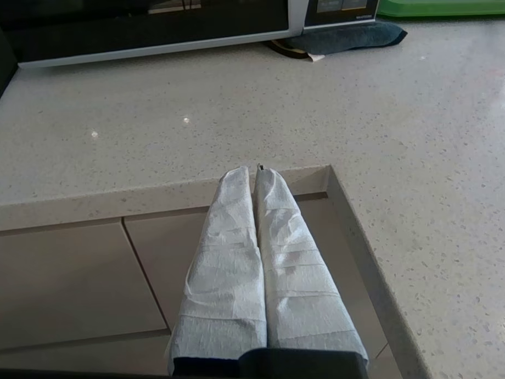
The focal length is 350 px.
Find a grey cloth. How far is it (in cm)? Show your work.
Position in the image: (332, 40)
Edge pixels: (290, 46), (403, 30)
Apparent size = sqrt((403 - 290)**2 + (46 - 30)**2) = 114 px
Actual size ~ 16.5 cm
Distance = focal length * actual size / apparent size = 350 * 16.5 / 114 = 50.7 cm
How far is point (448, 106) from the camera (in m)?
0.397
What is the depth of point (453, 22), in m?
0.526
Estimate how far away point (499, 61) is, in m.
0.447
